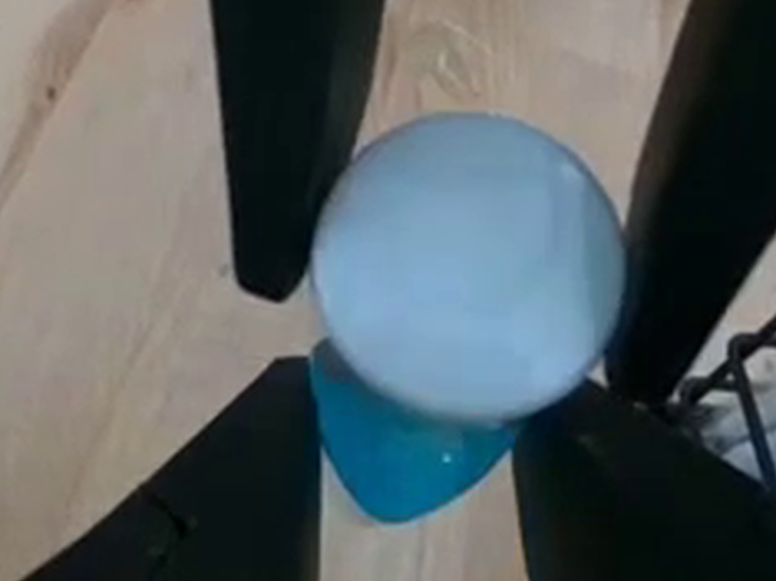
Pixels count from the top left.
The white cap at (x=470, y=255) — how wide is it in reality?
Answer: Close to 2.1 cm.
